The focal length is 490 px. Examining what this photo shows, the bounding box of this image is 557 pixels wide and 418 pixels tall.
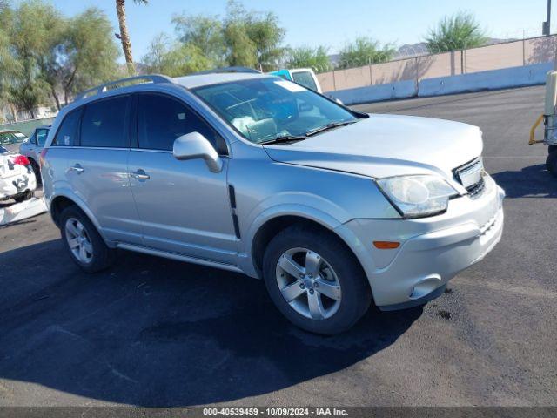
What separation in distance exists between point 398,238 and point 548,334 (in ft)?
4.10

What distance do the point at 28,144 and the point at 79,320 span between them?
1002 centimetres

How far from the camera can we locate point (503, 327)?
3348mm

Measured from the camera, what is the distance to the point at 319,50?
59.2 meters

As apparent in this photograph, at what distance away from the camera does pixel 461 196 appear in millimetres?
3146

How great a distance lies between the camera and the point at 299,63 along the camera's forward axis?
5803 centimetres

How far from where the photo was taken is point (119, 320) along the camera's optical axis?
166 inches

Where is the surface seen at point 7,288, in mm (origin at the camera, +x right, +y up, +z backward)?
(-2973, -873, -5352)

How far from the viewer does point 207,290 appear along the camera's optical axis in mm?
4578

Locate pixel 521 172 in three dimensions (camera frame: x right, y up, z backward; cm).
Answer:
(368, 55, -738)

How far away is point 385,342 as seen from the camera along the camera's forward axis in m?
3.36

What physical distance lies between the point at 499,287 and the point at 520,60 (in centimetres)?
3516

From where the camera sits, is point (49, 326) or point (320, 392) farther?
point (49, 326)

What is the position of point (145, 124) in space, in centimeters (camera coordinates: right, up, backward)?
(-120, 76, -440)

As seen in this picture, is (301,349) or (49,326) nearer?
(301,349)

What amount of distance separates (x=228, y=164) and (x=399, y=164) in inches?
50.2

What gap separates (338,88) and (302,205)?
39521 mm

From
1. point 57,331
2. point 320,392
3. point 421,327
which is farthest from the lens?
point 57,331

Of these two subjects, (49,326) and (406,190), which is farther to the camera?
(49,326)

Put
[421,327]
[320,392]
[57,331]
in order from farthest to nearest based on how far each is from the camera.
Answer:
[57,331] > [421,327] > [320,392]

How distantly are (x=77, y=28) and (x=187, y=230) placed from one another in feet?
128

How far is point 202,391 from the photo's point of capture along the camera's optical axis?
308 cm

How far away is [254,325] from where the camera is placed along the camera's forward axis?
3.79 metres
